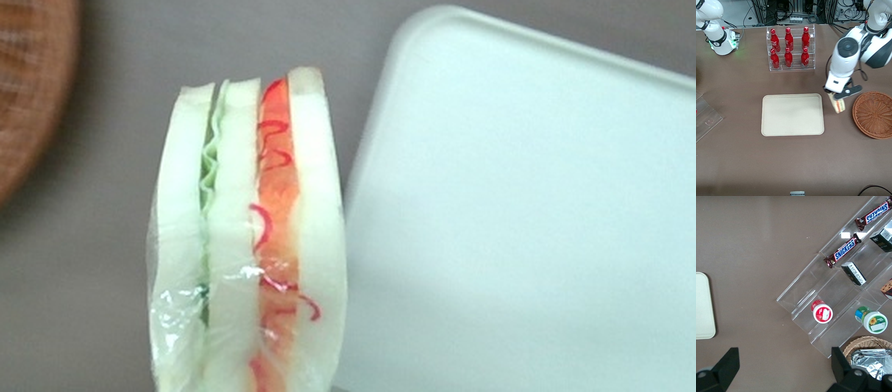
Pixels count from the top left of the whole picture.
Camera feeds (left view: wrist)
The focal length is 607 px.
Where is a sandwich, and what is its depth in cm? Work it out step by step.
Location: (250, 313)
Edge pixels: (150, 329), (344, 329)
Size in the image = 344 - 150 = 194 px
Actual size ≈ 4.5 cm
Depth = focal length * actual size / size in the image = 607 * 4.5 / 194 = 14.1 cm
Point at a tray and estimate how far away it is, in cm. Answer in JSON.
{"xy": [565, 280], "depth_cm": 37.9}
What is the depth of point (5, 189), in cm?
33.3
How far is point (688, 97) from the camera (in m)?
0.359
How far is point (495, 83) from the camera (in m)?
0.364
